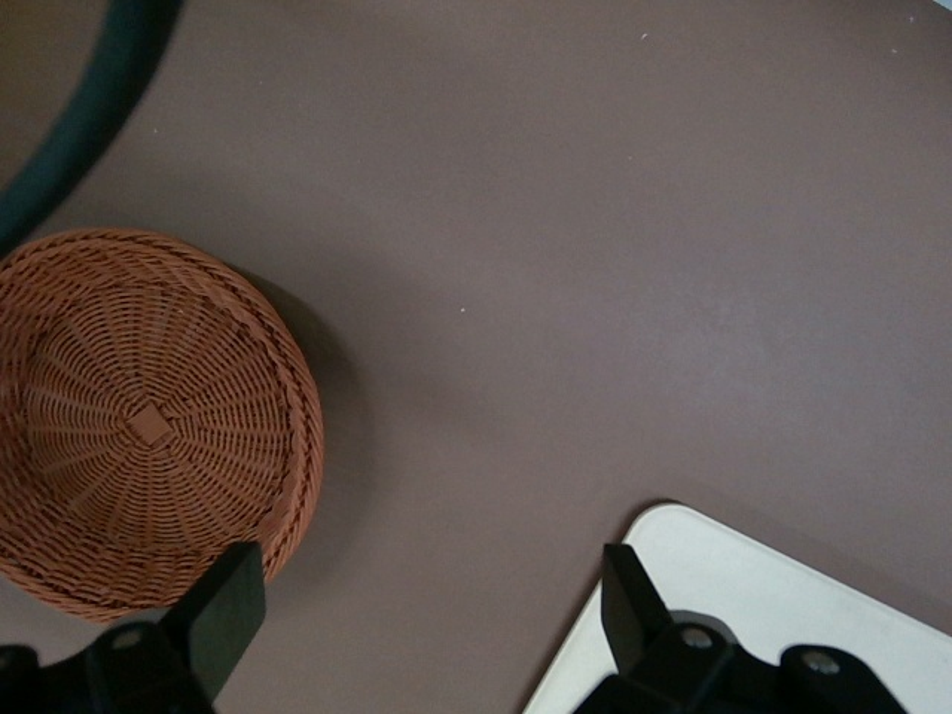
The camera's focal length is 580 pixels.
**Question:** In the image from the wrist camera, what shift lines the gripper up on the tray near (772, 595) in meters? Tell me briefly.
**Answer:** About 0.248 meters to the right and 0.179 meters down.

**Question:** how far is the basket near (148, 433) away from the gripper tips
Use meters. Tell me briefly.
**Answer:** Around 0.372 meters, I'd say.

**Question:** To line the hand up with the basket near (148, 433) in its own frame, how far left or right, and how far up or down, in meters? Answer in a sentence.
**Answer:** To center the basket near (148, 433) on the tool axis, the gripper moves 0.243 meters to the left and 0.047 meters down.

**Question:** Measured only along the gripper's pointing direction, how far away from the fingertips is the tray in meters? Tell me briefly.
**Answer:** 0.267 meters in the pointing direction.

